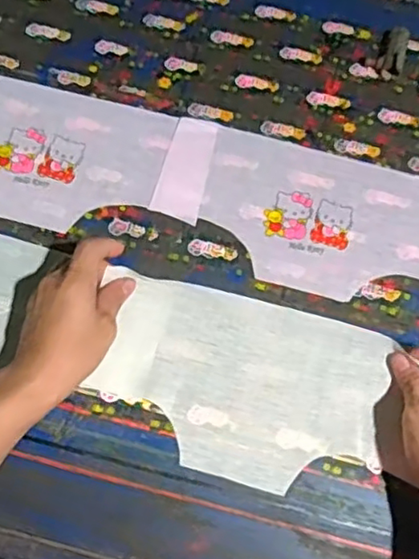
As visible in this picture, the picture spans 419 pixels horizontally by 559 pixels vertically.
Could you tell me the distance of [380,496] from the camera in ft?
1.660

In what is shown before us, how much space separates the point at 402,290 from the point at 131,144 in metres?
0.296

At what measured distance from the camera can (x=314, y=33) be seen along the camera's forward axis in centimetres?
70.4

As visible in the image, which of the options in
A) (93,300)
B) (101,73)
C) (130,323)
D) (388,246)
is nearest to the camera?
(93,300)

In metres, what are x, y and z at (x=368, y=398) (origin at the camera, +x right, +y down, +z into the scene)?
(0.135, 0.102, 0.529)

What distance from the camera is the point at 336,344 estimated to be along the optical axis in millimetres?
536

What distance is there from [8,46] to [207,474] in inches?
19.04

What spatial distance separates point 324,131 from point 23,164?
11.98 inches

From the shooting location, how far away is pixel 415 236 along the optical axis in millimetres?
604

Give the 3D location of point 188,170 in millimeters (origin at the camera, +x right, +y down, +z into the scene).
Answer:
(-21, -106, 612)

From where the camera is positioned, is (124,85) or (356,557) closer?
(356,557)

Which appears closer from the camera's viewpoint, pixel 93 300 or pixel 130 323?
pixel 93 300

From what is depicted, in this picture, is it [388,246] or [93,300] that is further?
[388,246]

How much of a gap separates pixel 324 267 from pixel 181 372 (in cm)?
16.5

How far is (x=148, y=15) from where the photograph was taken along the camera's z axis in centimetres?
69.4

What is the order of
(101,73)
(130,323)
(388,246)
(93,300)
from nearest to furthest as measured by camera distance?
(93,300) < (130,323) < (388,246) < (101,73)

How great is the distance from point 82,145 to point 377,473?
0.408 meters

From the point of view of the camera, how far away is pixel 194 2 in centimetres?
71.0

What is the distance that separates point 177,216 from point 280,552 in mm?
308

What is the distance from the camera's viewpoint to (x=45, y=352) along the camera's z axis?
1.518ft

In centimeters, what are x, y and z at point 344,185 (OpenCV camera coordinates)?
(13.4, -9.3, 62.4)

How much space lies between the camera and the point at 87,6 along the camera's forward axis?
0.694 metres

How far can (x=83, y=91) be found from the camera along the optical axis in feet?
2.121
